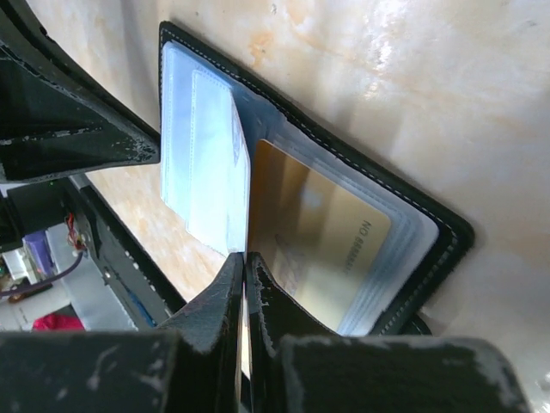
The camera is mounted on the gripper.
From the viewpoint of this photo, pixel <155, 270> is 0.350 m away.
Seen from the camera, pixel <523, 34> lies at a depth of 0.080 m.
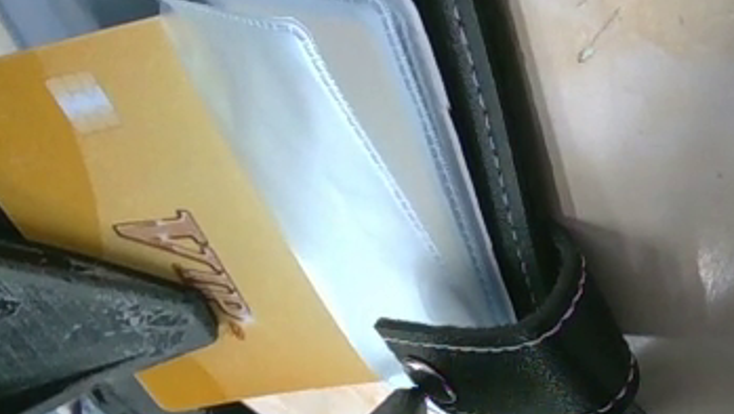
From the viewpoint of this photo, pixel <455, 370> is 0.134 m away.
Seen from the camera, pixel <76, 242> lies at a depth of 0.185 m.
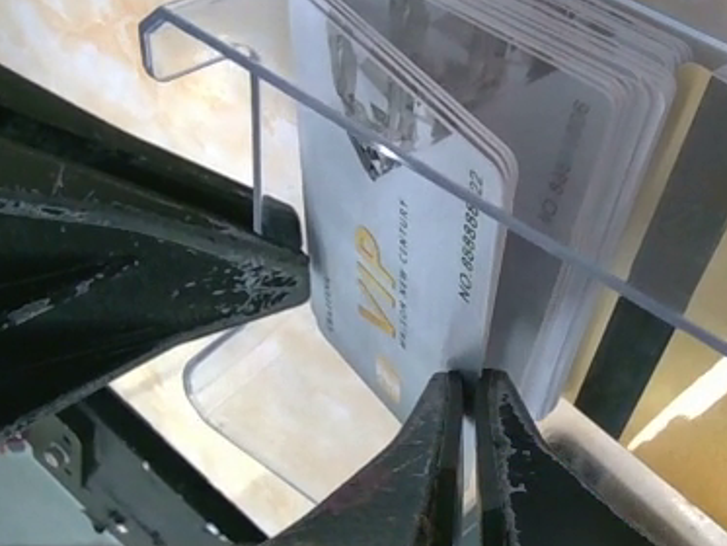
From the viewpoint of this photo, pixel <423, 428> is 0.111 m away.
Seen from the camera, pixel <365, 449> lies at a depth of 0.281 m.
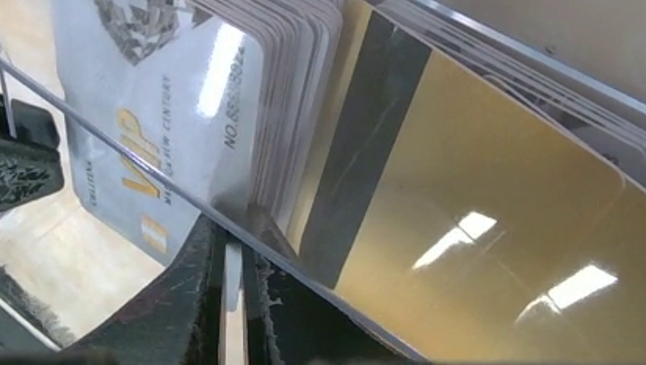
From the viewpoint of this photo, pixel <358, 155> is 0.130 m away.
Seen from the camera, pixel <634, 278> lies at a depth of 0.109 m.
